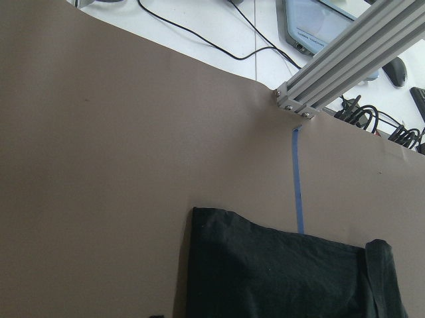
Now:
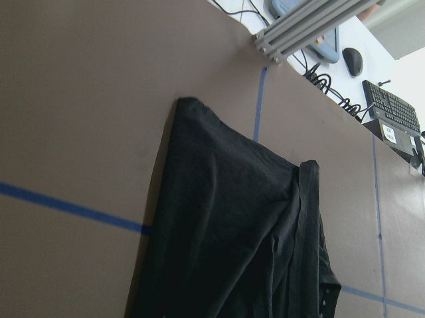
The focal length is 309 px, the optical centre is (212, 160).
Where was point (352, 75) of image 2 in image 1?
[397, 86]
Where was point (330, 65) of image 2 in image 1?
[369, 83]
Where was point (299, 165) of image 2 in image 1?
[363, 246]
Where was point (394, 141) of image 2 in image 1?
out of view
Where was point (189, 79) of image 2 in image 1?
[201, 180]
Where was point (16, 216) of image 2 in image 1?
out of view
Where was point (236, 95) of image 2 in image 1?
[265, 180]
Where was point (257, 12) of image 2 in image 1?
[273, 47]
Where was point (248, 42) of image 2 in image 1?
[269, 101]
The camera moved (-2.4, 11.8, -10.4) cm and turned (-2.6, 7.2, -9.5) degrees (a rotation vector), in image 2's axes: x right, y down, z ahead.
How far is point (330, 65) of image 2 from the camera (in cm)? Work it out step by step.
In image 1: (369, 83)
Lens distortion: small
With the camera's turn undone = (369, 83) rotated by (2.6, -7.2, 9.5) degrees = (335, 95)
Shift in y = 95 - 65 = 30 px
Pixels from centre = 95 - 160 = -65 px
Depth = (focal length * move down - pixels from centre * move ahead) / shift = (309 * 11.8 - (-65) * (-10.4)) / 30 = (3646.2 - 676) / 30 = 2970.2 / 30 = 99.0 cm
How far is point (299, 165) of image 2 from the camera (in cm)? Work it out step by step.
In image 1: (363, 246)
Lens distortion: small
With the camera's turn undone = (363, 246) rotated by (2.6, -7.2, 9.5) degrees = (302, 247)
Shift in y = 247 - 165 = 82 px
Pixels from centre = 247 - 160 = 87 px
Depth = (focal length * move down - pixels from centre * move ahead) / shift = (309 * 11.8 - 87 * (-10.4)) / 82 = (3646.2 - (-904.8)) / 82 = 4551 / 82 = 55.5 cm
